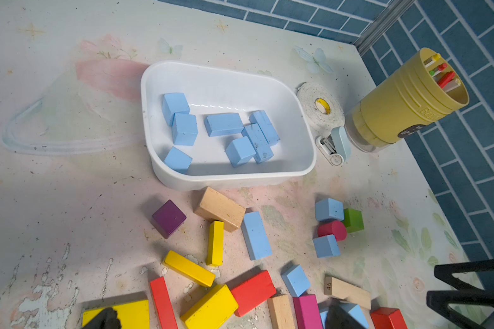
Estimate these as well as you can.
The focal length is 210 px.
To line the blue block near (298, 284) up horizontally with the wooden block near (216, 207) in the image, which way should it not slide, left or right? Return JSON.
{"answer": "right"}
Would the left arm have the shorter reach to the purple cube near (167, 217), if arms stood at the photo's left and right edges? Return JSON.
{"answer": "yes"}
If a spotlight sweeping sideways lit the blue block near (298, 284) first and then the wooden block near (216, 207), which way was it moving, right or left? Return JSON.
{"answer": "left"}
